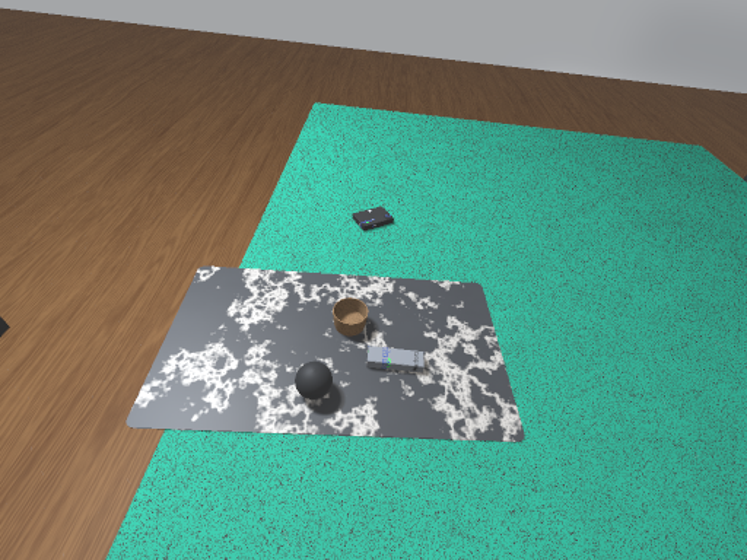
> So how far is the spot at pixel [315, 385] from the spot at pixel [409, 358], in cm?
12.6 centimetres
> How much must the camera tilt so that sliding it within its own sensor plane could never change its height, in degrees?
46°
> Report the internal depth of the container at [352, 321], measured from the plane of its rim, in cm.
2.3 centimetres
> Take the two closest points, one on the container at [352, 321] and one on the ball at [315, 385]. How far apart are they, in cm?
6.5 centimetres
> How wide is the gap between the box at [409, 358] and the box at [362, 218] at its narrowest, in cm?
25.9 centimetres
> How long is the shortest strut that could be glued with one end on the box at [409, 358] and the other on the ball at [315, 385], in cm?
5.0 centimetres
